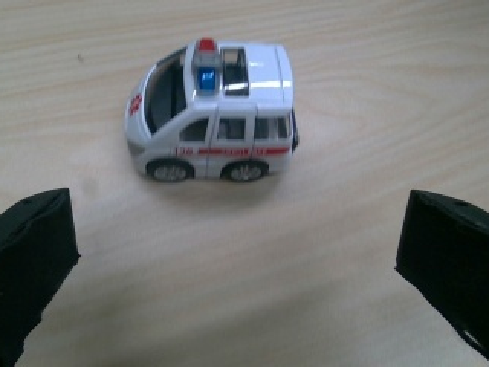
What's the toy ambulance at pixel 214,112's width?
6.0 centimeters
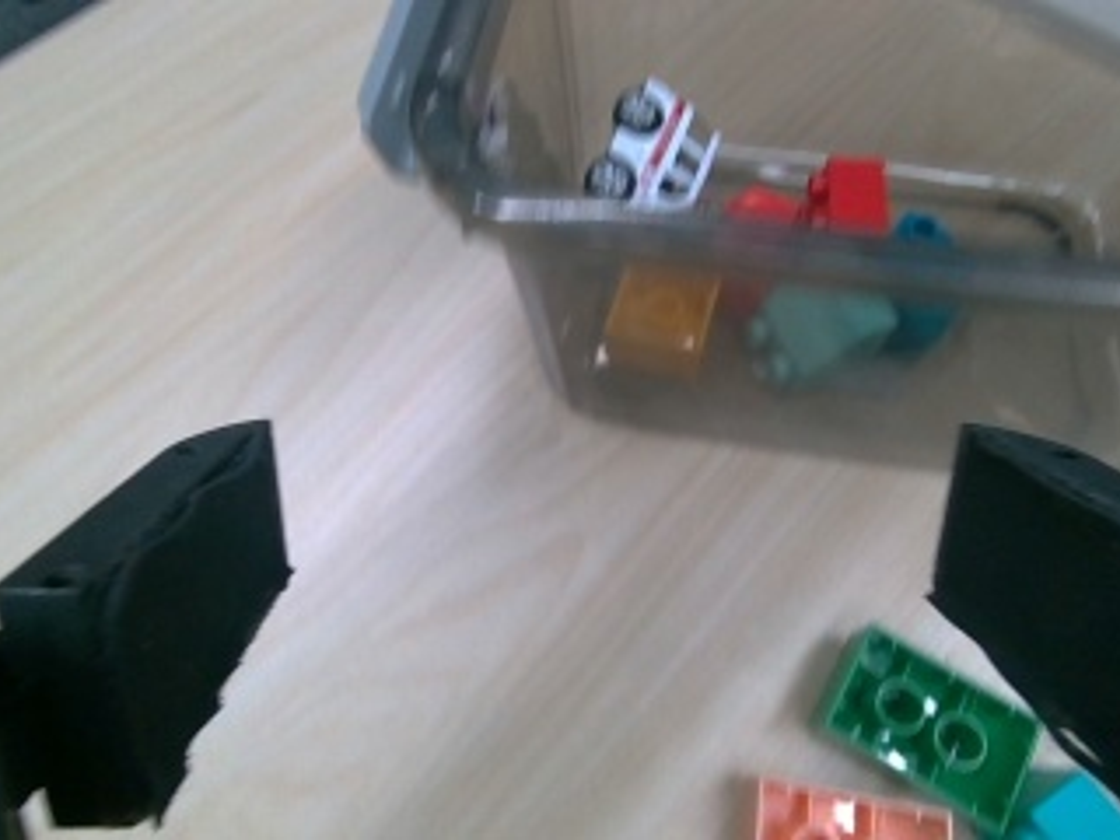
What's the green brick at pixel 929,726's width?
3.2 centimeters
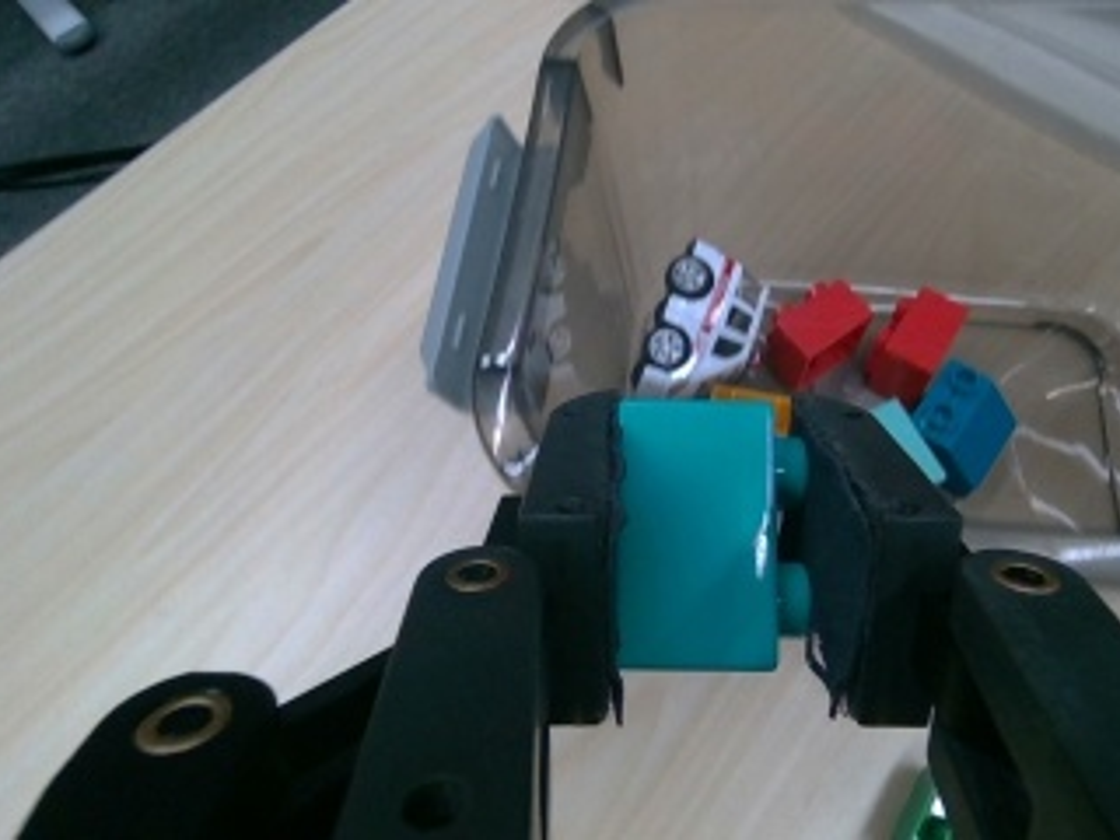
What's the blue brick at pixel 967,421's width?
3.4 centimeters
